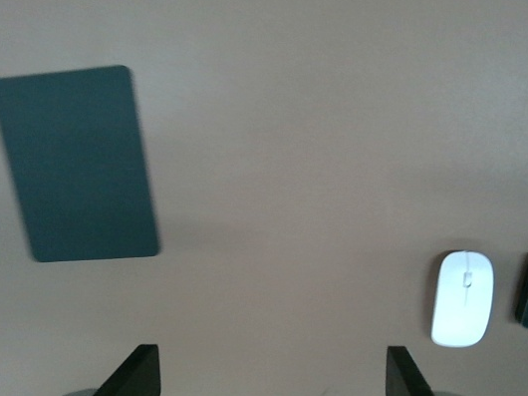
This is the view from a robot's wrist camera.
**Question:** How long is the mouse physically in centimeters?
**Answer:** About 10.6 centimetres.

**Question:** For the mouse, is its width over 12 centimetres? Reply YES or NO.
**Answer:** NO

